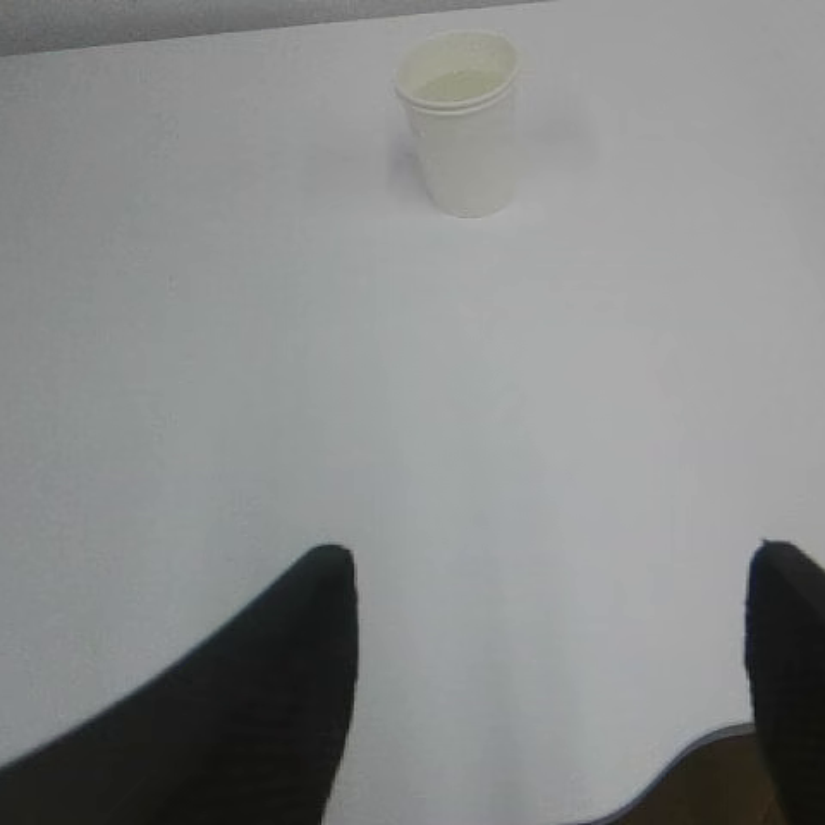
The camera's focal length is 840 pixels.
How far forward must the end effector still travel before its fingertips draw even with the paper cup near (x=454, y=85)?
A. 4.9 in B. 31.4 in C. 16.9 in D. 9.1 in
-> C
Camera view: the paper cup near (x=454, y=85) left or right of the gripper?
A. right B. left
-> B
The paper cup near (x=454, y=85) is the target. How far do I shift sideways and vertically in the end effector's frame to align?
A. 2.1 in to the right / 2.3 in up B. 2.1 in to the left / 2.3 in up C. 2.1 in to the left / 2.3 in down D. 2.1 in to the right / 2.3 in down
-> B
